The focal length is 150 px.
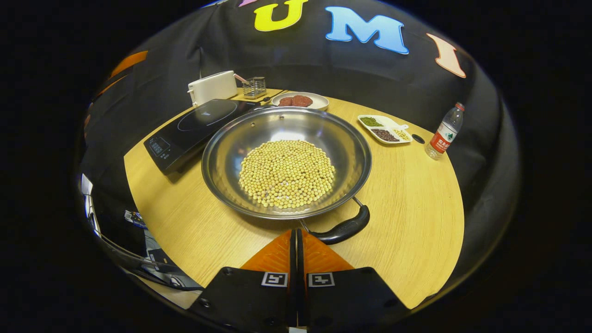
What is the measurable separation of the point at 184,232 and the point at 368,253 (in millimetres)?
294

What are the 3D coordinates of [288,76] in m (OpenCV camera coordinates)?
(-0.043, -0.549, 0.628)

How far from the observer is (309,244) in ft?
0.375

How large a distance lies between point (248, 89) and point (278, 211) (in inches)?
23.81

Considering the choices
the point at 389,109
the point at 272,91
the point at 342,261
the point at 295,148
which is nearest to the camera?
the point at 342,261

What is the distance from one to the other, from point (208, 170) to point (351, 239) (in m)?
0.238

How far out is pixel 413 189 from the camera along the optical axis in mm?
244

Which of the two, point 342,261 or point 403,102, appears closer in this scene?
point 342,261

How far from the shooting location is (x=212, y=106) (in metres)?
0.400

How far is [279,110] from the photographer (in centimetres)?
30.2

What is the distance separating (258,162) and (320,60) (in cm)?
61.8

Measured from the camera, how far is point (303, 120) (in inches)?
12.18

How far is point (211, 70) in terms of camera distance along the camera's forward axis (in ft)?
2.093

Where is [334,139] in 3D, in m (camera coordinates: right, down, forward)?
(0.074, -0.069, 0.284)

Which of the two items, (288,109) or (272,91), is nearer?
(288,109)

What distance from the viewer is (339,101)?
575 mm

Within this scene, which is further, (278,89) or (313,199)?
(278,89)

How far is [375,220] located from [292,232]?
151 mm

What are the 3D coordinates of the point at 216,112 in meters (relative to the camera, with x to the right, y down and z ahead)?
(-0.240, -0.195, 0.364)

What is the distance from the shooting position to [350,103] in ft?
1.872

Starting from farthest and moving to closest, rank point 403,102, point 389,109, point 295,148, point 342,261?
point 389,109 → point 403,102 → point 295,148 → point 342,261

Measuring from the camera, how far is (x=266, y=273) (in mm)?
66

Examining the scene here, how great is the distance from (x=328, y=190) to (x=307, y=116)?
0.185 metres
